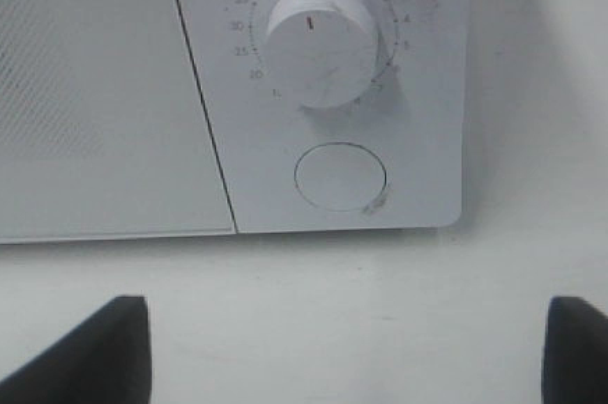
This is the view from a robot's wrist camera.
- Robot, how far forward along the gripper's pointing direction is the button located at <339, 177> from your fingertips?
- The button located at <339, 177> is 5.8 inches ahead.
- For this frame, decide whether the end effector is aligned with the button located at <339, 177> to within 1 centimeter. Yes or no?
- no
